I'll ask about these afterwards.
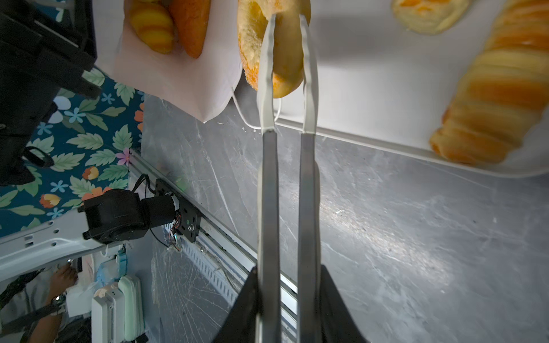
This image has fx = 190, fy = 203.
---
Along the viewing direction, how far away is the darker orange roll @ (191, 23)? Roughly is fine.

The darker orange roll @ (191, 23) sits about 33 centimeters away.

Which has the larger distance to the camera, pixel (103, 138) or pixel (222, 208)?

Pixel (103, 138) is farther.

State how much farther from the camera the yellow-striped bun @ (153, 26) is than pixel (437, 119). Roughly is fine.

Just about 14 centimeters.

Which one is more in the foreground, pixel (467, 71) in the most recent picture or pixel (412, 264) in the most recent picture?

Pixel (467, 71) in the most recent picture is the nearer one.

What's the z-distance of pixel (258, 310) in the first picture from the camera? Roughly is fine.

7 centimeters or so.

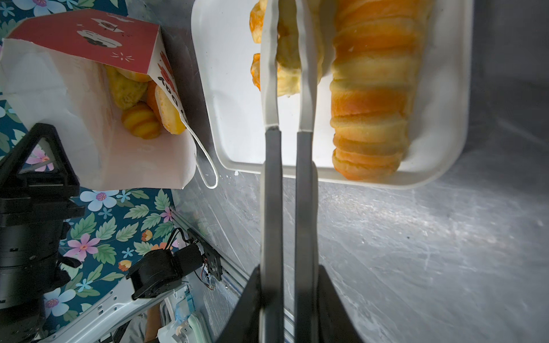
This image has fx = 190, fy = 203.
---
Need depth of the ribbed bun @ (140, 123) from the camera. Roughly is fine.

Roughly 41 centimeters.

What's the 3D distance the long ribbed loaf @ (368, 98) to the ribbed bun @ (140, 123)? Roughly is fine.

It comes to 45 centimeters.

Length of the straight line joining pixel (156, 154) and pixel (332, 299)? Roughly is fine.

About 41 centimeters apart.

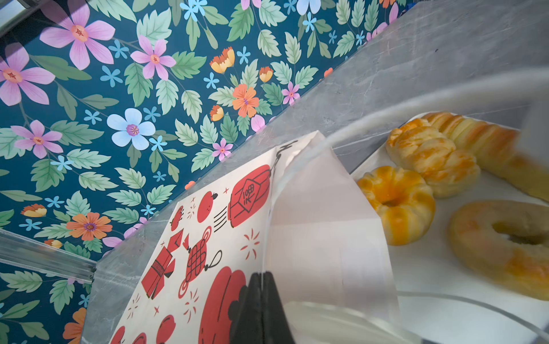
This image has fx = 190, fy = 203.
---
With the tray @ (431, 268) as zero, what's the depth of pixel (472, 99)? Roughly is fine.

9 centimeters, approximately.

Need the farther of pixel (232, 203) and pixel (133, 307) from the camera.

Pixel (133, 307), it's more distant.

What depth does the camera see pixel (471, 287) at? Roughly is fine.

Maybe 19 centimeters.

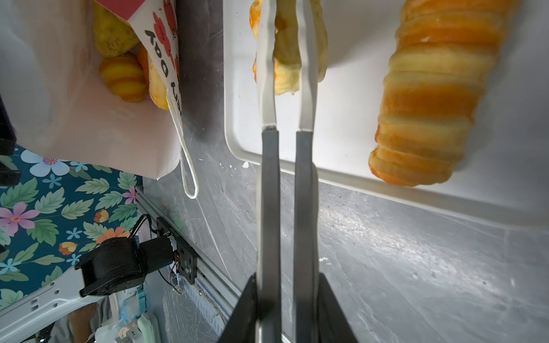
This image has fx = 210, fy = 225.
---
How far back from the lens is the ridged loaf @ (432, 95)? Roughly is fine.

11 centimeters or so.

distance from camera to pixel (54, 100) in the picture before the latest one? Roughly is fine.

The depth is 35 centimeters.

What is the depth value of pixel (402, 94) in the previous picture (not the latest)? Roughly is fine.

It's roughly 38 centimeters from the lens.

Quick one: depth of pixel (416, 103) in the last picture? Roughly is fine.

That's 11 centimeters.

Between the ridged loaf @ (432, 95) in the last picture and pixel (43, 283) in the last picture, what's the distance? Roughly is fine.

It comes to 94 centimeters.

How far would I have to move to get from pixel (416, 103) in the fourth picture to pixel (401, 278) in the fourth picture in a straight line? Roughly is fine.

About 13 centimeters, straight-line.

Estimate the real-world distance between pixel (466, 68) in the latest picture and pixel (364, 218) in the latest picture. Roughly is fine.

Looks like 12 centimeters.

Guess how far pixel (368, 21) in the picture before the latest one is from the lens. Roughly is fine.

Approximately 54 centimeters.

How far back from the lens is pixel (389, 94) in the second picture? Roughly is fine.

Roughly 10 centimeters.

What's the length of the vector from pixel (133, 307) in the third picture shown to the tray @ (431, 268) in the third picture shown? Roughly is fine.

Best guess: 32 centimeters.

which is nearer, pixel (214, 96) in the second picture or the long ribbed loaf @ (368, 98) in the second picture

Looks like the long ribbed loaf @ (368, 98) in the second picture.

